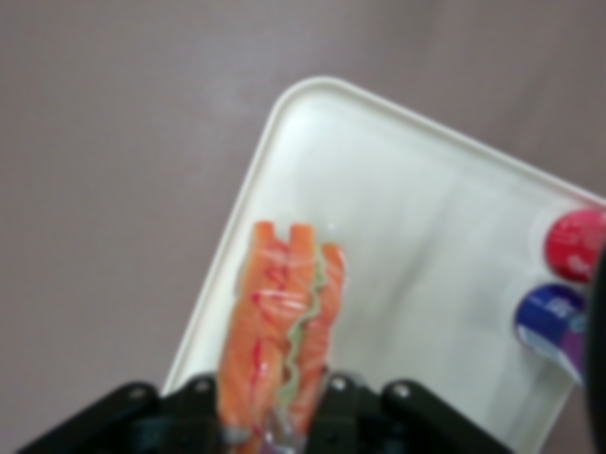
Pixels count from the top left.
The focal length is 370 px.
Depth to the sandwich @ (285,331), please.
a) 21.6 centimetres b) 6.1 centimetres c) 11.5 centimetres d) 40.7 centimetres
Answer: c)
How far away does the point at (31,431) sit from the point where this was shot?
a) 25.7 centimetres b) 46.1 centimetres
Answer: a)
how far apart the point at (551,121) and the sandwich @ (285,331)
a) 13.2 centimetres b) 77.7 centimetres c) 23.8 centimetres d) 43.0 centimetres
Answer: c)
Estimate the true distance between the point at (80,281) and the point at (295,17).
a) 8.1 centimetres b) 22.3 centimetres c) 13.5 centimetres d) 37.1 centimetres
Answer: b)
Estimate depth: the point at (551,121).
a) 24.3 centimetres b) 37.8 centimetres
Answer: a)
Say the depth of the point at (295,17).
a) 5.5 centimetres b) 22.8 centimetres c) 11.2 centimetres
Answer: b)
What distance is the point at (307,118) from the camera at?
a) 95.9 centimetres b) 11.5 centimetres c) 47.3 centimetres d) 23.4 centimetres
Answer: d)
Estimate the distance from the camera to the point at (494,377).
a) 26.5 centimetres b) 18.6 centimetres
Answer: a)
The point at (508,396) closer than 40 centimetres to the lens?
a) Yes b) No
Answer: a)
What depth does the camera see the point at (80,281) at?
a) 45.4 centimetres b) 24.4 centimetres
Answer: b)
